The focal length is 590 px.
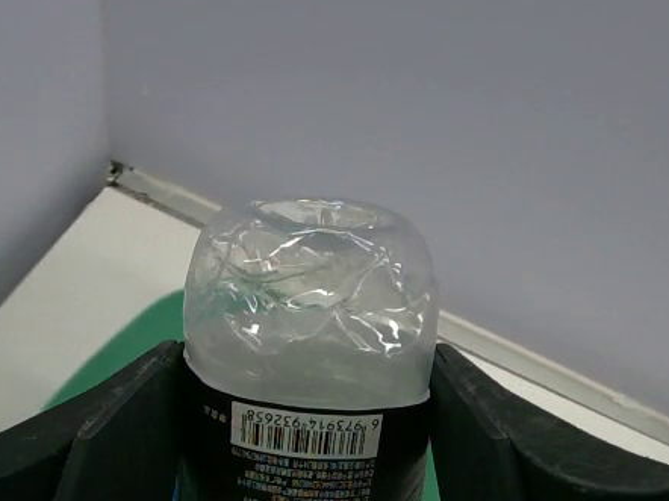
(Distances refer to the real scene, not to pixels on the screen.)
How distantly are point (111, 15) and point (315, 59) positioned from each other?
0.19 metres

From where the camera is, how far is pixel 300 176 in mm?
591

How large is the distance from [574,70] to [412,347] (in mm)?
378

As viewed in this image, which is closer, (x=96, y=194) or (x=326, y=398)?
(x=326, y=398)

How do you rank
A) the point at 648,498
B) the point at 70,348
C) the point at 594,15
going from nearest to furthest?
the point at 648,498 < the point at 594,15 < the point at 70,348

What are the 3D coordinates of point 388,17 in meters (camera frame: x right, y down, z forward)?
(0.040, -0.173, 0.452)

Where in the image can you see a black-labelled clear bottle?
(306, 314)

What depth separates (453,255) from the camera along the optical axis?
23.46 inches

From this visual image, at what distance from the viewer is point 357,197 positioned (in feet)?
1.92

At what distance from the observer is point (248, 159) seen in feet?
1.97

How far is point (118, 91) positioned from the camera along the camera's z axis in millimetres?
592

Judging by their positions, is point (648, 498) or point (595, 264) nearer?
point (648, 498)

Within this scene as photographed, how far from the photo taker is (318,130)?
0.55 meters

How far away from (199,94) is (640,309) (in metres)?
0.47

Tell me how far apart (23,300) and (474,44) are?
0.43 metres

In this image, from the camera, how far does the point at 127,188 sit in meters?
0.65

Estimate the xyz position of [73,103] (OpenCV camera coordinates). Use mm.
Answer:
(-240, -134, 551)

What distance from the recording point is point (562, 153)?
479 mm
